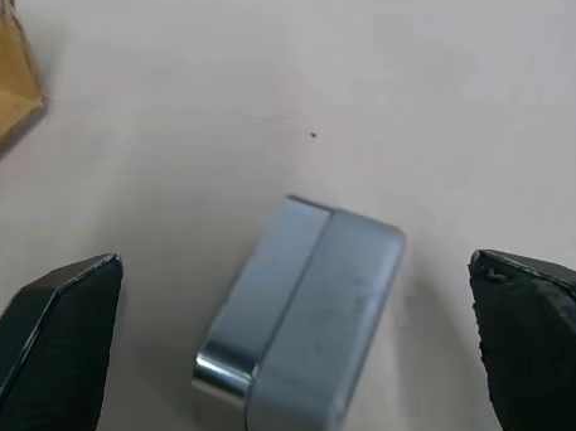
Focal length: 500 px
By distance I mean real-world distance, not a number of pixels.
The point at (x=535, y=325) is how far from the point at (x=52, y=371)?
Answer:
7.0 centimeters
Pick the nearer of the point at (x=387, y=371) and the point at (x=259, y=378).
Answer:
the point at (x=259, y=378)
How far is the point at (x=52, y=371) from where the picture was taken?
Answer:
6.5 centimeters
